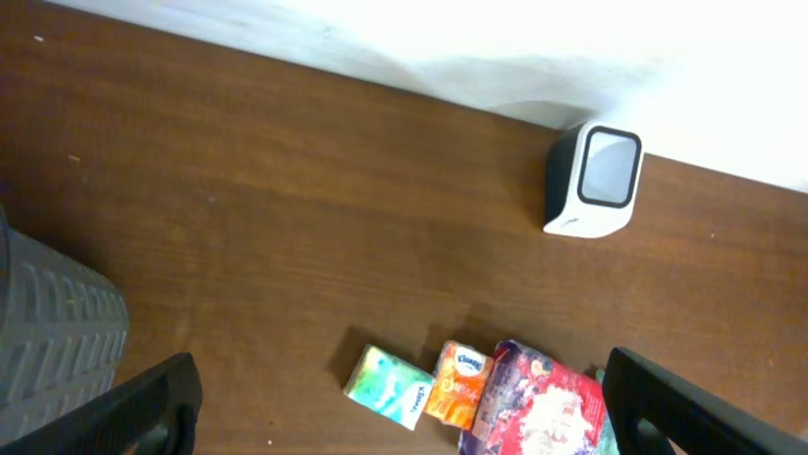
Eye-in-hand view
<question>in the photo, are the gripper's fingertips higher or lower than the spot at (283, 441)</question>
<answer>Higher</answer>
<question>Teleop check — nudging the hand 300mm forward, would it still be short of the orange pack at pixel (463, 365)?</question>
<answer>Nope</answer>
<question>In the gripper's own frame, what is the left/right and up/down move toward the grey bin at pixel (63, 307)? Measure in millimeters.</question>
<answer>left: 191; down: 68</answer>
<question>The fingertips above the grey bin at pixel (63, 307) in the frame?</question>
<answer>Nope</answer>
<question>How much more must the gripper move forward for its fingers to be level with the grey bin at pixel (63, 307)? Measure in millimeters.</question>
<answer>113</answer>
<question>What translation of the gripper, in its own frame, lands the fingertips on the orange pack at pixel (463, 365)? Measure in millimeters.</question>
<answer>right: 60; down: 241; forward: 246</answer>
